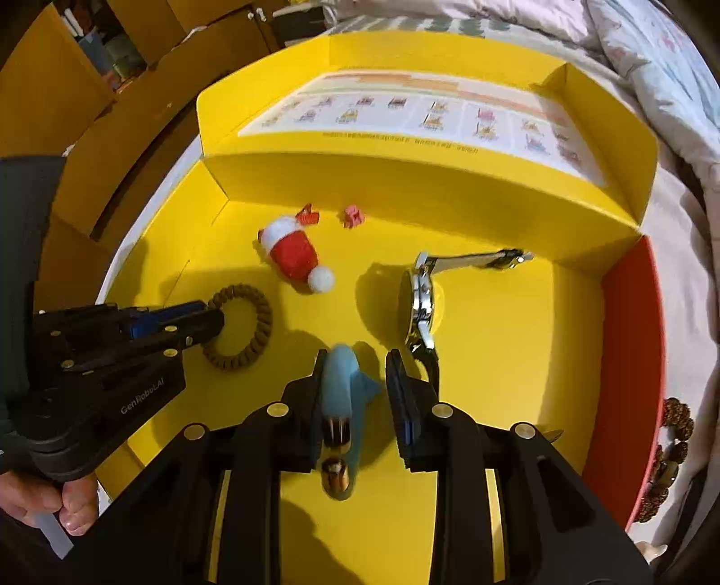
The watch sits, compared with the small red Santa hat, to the right in the photo.
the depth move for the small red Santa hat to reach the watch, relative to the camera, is closer
